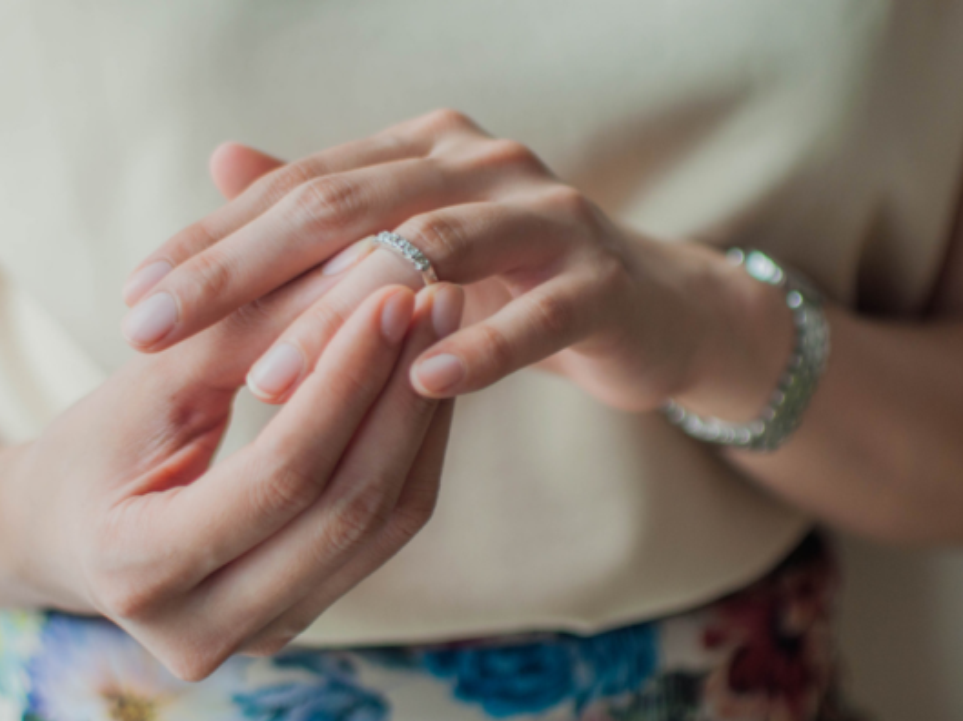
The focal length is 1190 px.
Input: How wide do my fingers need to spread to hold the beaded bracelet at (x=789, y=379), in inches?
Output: 2.1 in
